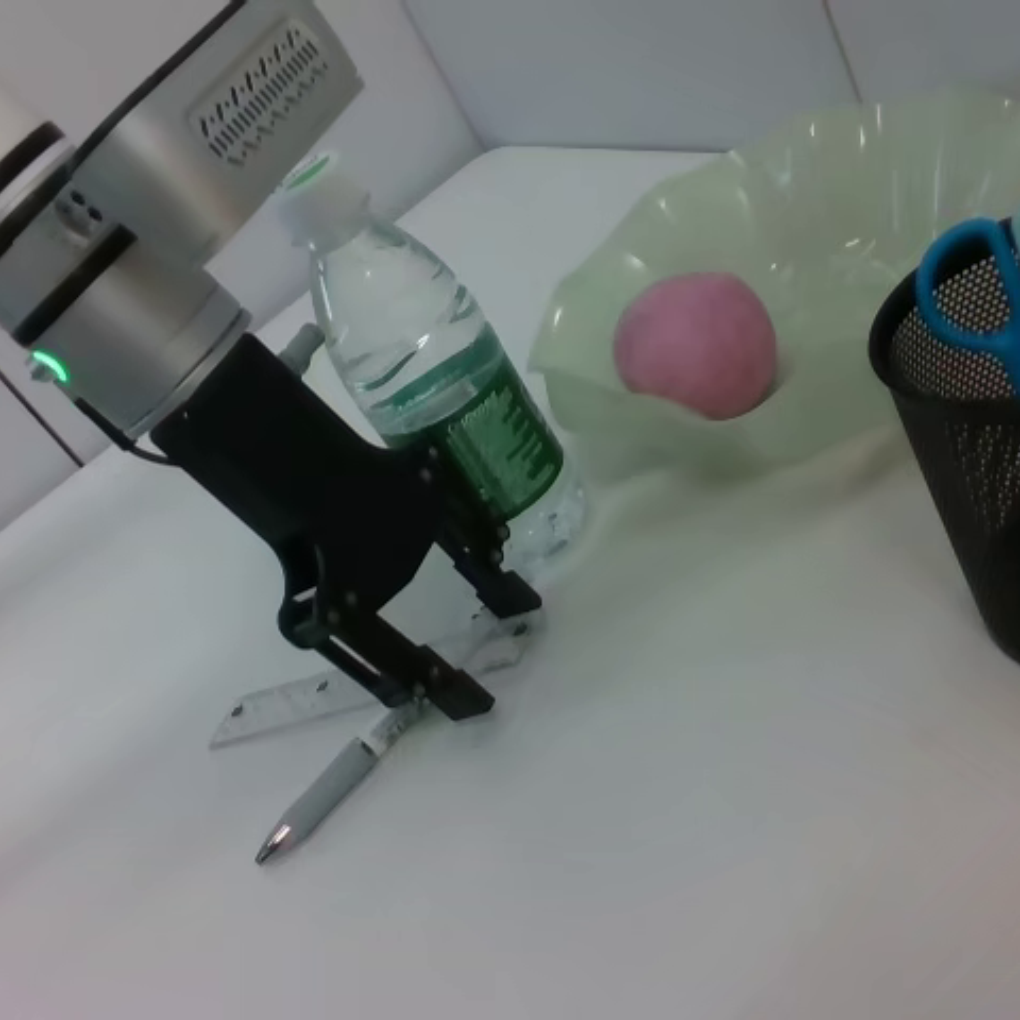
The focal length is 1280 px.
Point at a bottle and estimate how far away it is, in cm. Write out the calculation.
Position in the image: (421, 362)
Edges: (362, 407), (487, 323)
Size in the image = sqrt((487 - 362)**2 + (407 - 323)**2) = 151 px
True size ~ 5.7 cm
Distance = focal length * true size / size in the image = 1280 * 5.7 / 151 = 48.3 cm
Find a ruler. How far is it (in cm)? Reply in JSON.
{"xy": [487, 647], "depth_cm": 49.9}
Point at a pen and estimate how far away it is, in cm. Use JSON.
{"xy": [360, 755], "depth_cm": 47.5}
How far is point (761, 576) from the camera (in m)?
0.455
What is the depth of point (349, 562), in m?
0.415
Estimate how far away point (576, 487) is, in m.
0.528
